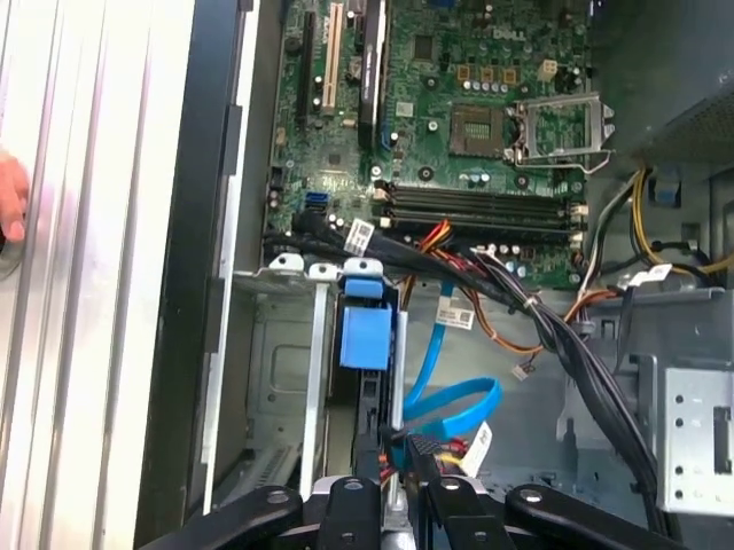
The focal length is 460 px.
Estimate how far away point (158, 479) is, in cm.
17.8
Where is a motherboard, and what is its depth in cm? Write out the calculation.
Position in the image: (427, 111)
Edge pixels: (276, 116), (598, 149)
Size in pixels = √((598 − 276)² + (149 − 116)²) = 324 px
Actual size ≈ 24.4 cm
Distance = focal length × actual size / size in pixels = 460 × 24.4 / 324 = 34.6 cm
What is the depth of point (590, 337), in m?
0.320
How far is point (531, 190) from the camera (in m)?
0.353
